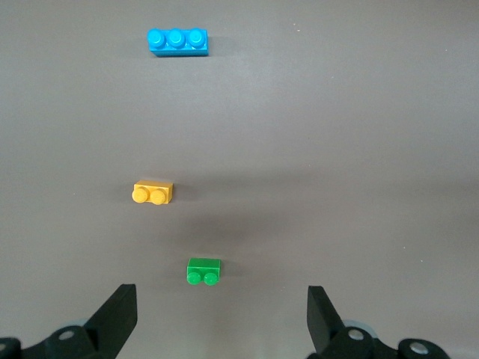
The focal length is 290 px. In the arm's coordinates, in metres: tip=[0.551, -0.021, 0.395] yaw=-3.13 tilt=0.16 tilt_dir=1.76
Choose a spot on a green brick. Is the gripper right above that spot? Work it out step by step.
Green brick: at (203, 269)
Spot straight below the gripper: (230, 164)
Gap right in the picture ~ -0.056 m
Gap up in the picture ~ -0.198 m
Picture right, in the arm's axes = (cos(yaw), sin(yaw)) = (cos(-3.13), sin(-3.13)) = (-1.000, -0.012)
Picture up, in the arm's axes = (-sin(yaw), cos(yaw)) = (0.012, -1.000)
Move = gap right * picture right + gap up * picture up = -0.056 * (-1.000, -0.012) + (-0.198) * (0.012, -1.000) = (0.054, 0.199) m
Target = tip + move = (0.551, -0.021) + (0.054, 0.199) = (0.605, 0.178) m
Length of the move = sqrt(0.054**2 + 0.199**2) = 0.206 m
Lined up (within 0.02 m)? 0.206 >= 0.02, so no
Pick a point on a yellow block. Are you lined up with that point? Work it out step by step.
Yellow block: at (153, 192)
Spot straight below the gripper: (230, 164)
Gap right in the picture ~ -0.137 m
Gap up in the picture ~ -0.039 m
Picture right, in the arm's axes = (cos(yaw), sin(yaw)) = (cos(-3.13), sin(-3.13)) = (-1.000, -0.012)
Picture up, in the arm's axes = (-sin(yaw), cos(yaw)) = (0.012, -1.000)
Move = gap right * picture right + gap up * picture up = -0.137 * (-1.000, -0.012) + (-0.039) * (0.012, -1.000) = (0.137, 0.041) m
Target = tip + move = (0.551, -0.021) + (0.137, 0.041) = (0.688, 0.020) m
Length of the move = sqrt(0.137**2 + 0.041**2) = 0.143 m
Lined up (within 0.02 m)? 0.143 >= 0.02, so no
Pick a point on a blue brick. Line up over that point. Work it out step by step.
Blue brick: at (175, 41)
Spot straight below the gripper: (230, 164)
Gap right in the picture ~ -0.082 m
Gap up in the picture ~ 0.209 m
Picture right, in the arm's axes = (cos(yaw), sin(yaw)) = (cos(-3.13), sin(-3.13)) = (-1.000, -0.012)
Picture up, in the arm's axes = (-sin(yaw), cos(yaw)) = (0.012, -1.000)
Move = gap right * picture right + gap up * picture up = -0.082 * (-1.000, -0.012) + 0.209 * (0.012, -1.000) = (0.085, -0.208) m
Target = tip + move = (0.551, -0.021) + (0.085, -0.208) = (0.636, -0.229) m
Length of the move = sqrt(0.085**2 + (-0.208)**2) = 0.225 m
Already lined up (within 0.02 m)? 0.225 >= 0.02, so no
